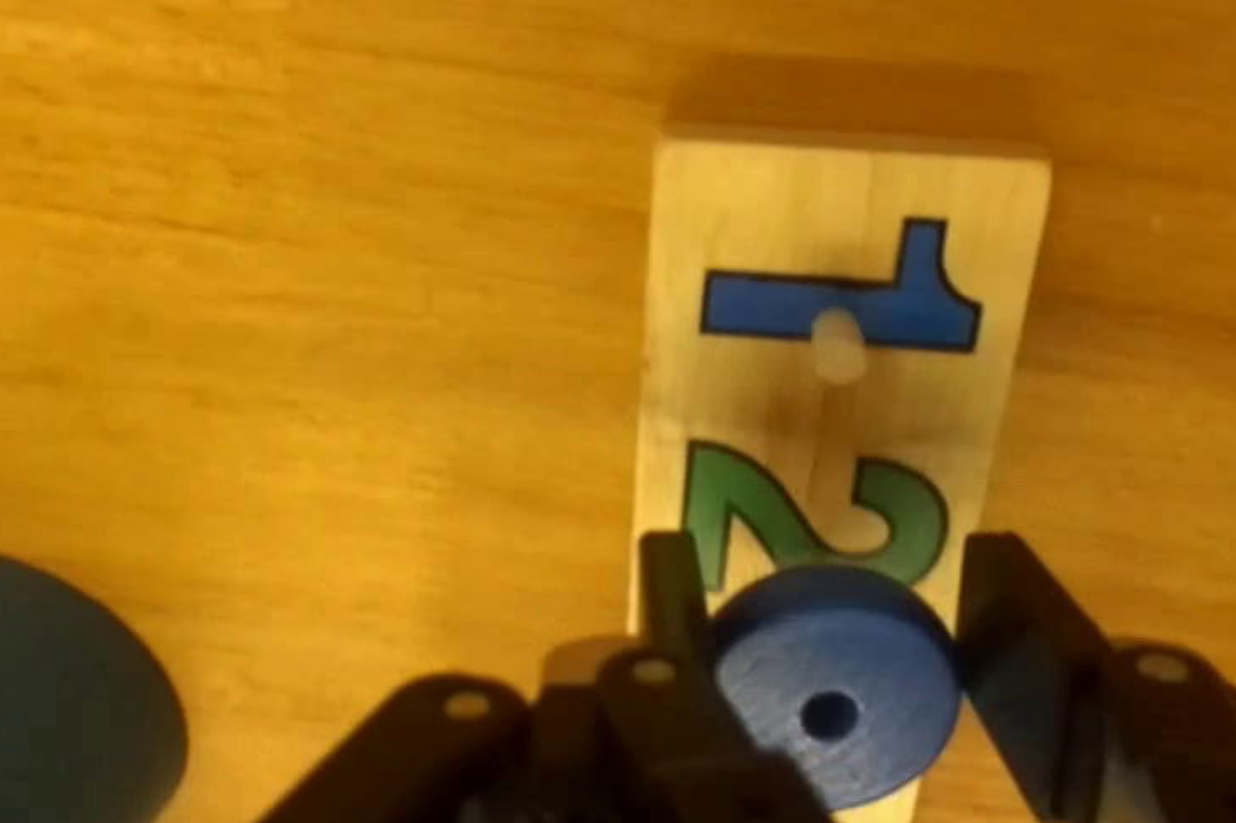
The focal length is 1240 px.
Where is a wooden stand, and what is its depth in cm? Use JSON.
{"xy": [843, 253], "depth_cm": 17.3}
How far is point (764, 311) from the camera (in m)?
0.177
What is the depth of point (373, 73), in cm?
17.6
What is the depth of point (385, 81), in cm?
17.7
